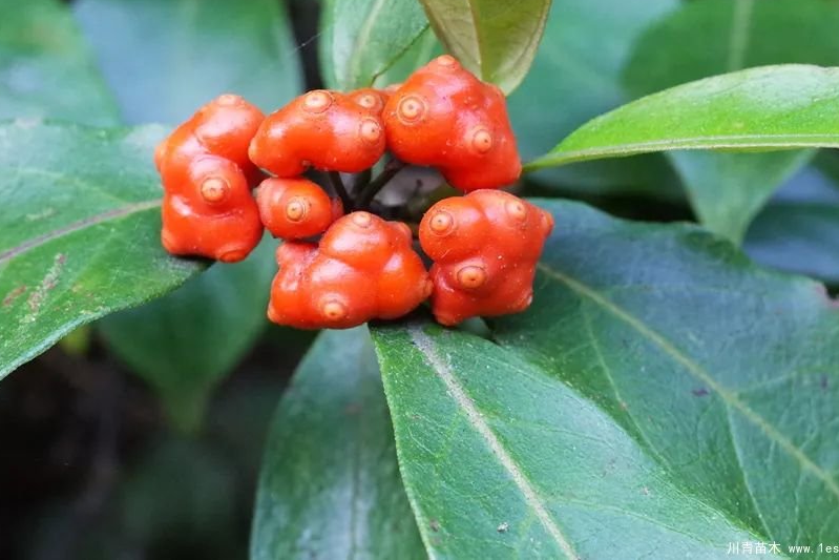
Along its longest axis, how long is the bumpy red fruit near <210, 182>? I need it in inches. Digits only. 0.6
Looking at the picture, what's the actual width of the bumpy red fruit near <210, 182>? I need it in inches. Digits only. 0.3
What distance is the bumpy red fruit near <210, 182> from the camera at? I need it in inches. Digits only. 5.5
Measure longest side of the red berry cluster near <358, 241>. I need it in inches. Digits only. 1.4
